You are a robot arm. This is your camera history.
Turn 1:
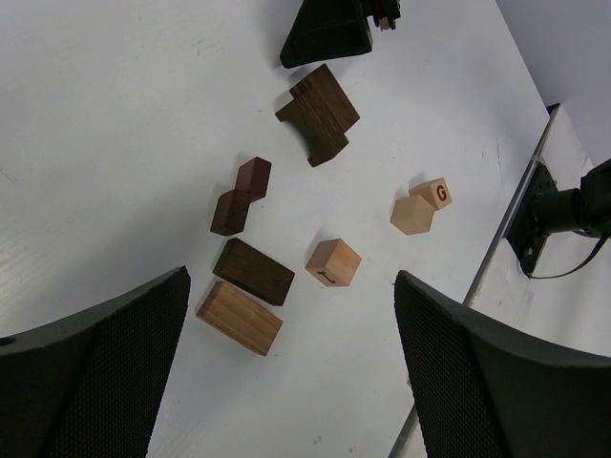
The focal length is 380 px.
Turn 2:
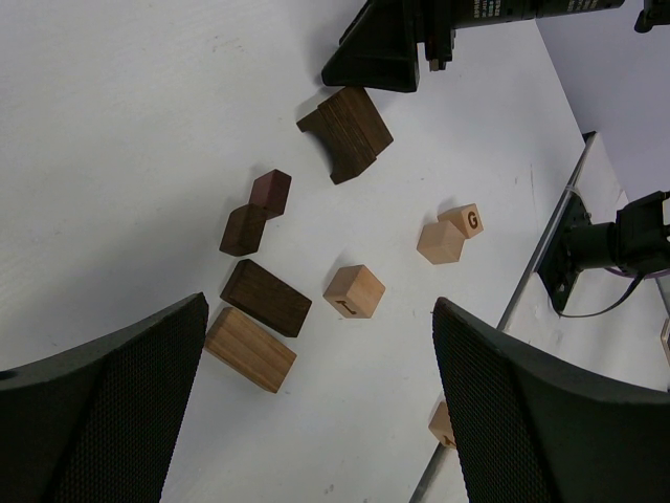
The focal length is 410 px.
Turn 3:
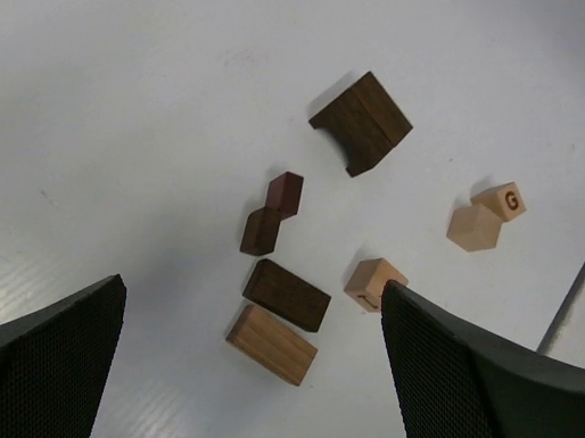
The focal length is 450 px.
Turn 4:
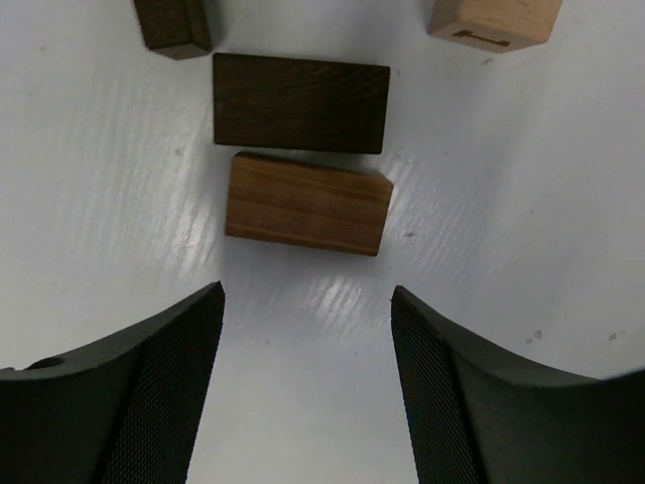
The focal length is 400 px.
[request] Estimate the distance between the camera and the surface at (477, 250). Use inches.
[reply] 6.7 in
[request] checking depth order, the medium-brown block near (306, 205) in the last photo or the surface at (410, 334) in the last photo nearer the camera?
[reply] the surface at (410, 334) in the last photo
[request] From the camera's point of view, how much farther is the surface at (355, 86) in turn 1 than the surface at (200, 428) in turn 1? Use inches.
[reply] 5.4 in
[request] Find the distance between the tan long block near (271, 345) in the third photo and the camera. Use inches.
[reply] 11.8 in
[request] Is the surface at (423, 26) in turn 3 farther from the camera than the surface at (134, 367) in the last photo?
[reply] yes
